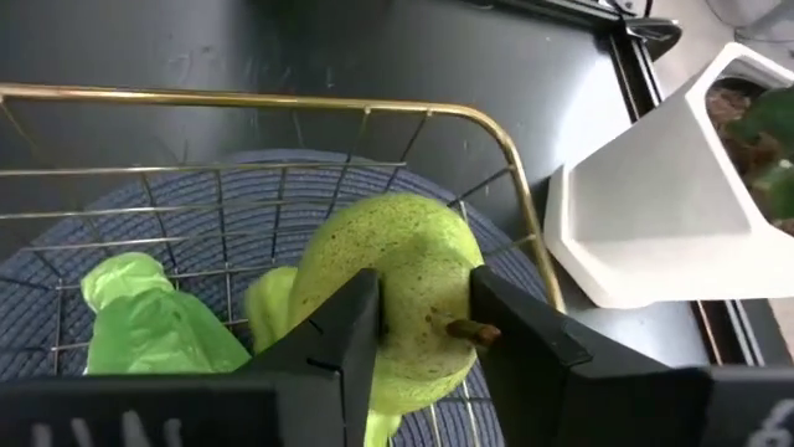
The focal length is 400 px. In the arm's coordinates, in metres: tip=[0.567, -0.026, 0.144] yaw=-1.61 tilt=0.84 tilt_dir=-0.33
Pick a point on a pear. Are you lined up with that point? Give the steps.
Pear: at (391, 292)
Where the gripper would land if lowered straight down: (432, 290)
Error right in the picture ≈ -0.014 m
Error up in the picture ≈ -0.003 m
Picture right, in the arm's axes = (cos(yaw), sin(yaw)) = (cos(-1.61), sin(-1.61)) = (-0.039, -0.999)
Picture up, in the arm's axes = (-sin(yaw), cos(yaw)) = (0.999, -0.039)
Move = error right · picture right + error up · picture up = -0.014 · (-0.039, -0.999) + (-0.003) · (0.999, -0.039) = (-0.002, 0.014) m
New position = tip + move = (0.567, -0.026) + (-0.002, 0.014) = (0.565, -0.012) m
Length of the move = √((-0.002)² + 0.014²) = 0.014 m
Lined up (within 0.02 m)? 0.014 < 0.02, so yes
